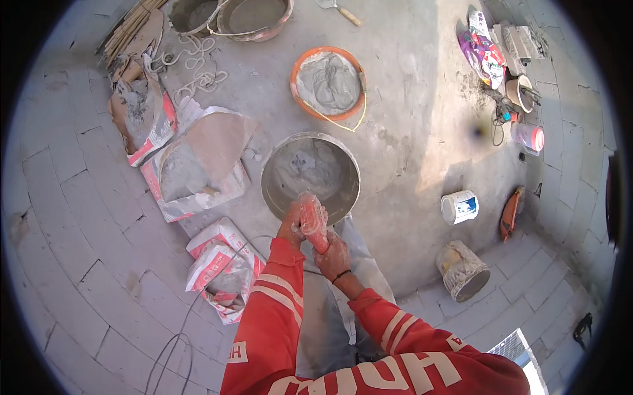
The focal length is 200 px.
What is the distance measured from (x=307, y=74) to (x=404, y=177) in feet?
2.31

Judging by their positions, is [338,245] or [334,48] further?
[334,48]

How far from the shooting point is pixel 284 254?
42.0cm

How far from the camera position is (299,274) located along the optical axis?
1.360 ft

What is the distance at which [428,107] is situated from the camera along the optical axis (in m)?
0.82

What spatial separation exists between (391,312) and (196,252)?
106.3 centimetres

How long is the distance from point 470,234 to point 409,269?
545 mm

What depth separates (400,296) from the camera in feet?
4.57

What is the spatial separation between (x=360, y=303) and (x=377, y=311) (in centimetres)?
4.2

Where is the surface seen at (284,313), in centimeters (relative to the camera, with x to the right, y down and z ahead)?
(-5.1, 20.7, 32.8)

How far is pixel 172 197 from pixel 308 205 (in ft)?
2.83

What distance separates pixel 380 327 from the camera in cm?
34.6

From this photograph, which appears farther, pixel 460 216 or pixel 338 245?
pixel 460 216

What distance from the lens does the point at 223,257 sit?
0.93 metres

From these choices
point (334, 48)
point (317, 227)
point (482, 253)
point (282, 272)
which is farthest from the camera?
point (482, 253)

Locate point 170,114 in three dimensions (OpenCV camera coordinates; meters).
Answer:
(-0.708, -0.435, 0.763)

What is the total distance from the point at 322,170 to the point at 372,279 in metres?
0.44

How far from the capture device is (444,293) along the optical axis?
47.59 inches

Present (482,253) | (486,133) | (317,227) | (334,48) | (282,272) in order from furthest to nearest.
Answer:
(482,253) > (486,133) > (334,48) > (317,227) > (282,272)

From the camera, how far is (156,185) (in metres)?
0.83

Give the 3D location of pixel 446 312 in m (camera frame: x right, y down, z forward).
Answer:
(0.963, 0.805, 1.048)

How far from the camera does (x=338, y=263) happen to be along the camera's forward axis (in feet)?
1.49
